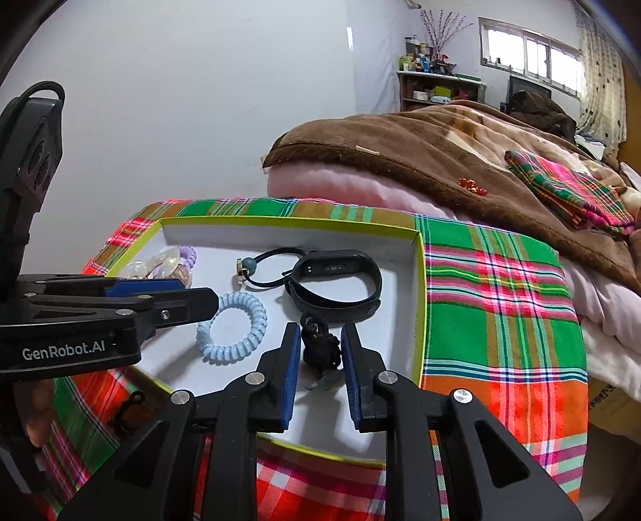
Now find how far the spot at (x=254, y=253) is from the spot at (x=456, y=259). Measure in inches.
Approximately 7.0 inches.
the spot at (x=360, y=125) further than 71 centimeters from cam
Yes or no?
No.
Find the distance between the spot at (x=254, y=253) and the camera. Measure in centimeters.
Approximately 22.1 centimeters.
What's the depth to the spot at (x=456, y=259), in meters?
Approximately 0.185 meters.
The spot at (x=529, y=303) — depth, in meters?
Approximately 0.141 meters.
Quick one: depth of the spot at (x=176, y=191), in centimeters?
Approximately 82.2 centimeters.
